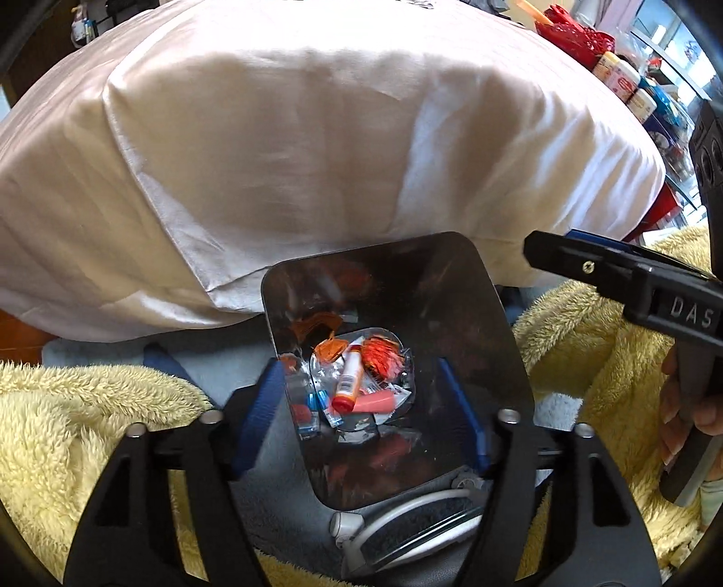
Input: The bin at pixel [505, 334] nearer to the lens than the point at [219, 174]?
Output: No
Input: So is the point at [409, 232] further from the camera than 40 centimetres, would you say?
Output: No
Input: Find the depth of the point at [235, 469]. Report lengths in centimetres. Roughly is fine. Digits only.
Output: 6
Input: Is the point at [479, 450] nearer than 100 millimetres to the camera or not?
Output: Yes
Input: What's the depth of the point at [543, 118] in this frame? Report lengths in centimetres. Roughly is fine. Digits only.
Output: 13
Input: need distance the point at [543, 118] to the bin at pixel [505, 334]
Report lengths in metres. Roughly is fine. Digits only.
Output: 0.18
